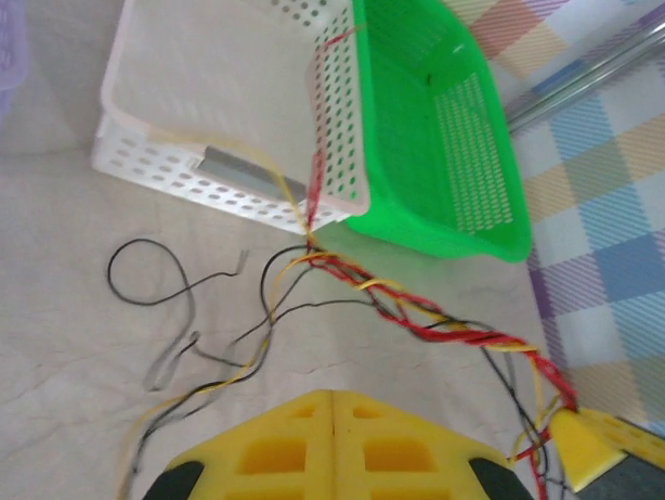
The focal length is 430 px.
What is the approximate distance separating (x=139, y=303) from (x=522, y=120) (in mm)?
780

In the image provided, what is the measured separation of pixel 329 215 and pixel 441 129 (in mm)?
343

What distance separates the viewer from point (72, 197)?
290 mm

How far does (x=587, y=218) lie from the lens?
71.6cm

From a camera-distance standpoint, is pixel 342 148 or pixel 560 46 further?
pixel 560 46

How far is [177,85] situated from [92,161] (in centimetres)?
11.7

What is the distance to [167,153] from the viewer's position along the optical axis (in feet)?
0.900

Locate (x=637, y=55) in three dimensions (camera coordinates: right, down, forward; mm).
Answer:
(486, -309, 675)

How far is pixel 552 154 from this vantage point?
783 millimetres

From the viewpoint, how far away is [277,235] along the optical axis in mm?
391

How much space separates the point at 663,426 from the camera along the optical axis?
1.927 feet

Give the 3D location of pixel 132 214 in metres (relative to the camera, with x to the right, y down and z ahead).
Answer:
(-0.148, -0.026, 0.312)

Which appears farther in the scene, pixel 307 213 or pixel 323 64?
pixel 323 64

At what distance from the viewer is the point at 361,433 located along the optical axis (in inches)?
2.81

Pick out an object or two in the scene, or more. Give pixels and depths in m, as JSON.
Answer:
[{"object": "white basket", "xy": [153, 165], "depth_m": 0.292}, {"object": "grey strip", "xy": [256, 174], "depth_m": 0.291}]

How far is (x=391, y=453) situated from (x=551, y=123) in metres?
0.869

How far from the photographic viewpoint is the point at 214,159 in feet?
0.896

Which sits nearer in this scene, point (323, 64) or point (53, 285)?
point (53, 285)
